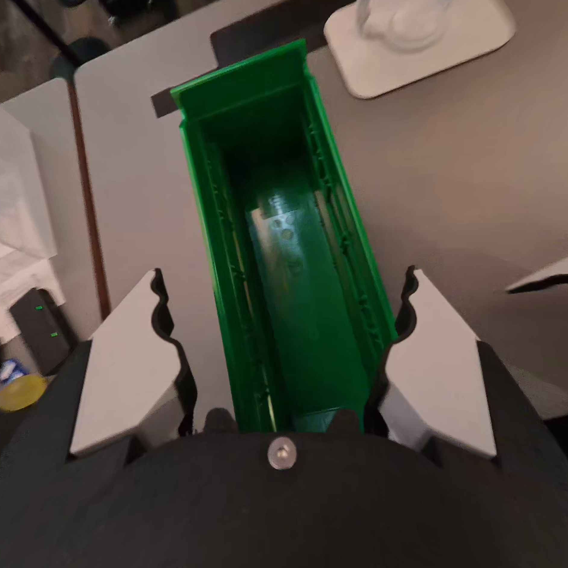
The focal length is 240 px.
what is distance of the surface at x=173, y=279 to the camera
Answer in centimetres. 36.1 centimetres or so.
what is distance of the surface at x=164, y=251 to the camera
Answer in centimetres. 37.1 centimetres or so.
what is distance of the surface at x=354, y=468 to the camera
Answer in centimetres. 4.7 centimetres or so.
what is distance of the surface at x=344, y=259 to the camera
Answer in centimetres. 20.3 centimetres or so.
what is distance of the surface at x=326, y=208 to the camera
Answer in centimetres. 22.3 centimetres or so.
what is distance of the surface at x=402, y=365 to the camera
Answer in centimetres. 7.1 centimetres or so.
